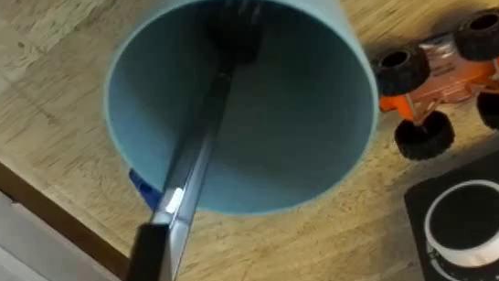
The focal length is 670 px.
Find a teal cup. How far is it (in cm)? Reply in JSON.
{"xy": [302, 102], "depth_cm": 26.4}
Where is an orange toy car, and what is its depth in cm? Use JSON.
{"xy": [452, 68], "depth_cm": 31.7}
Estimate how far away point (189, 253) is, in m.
0.46
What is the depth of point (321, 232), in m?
0.43
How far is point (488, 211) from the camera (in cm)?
31.5
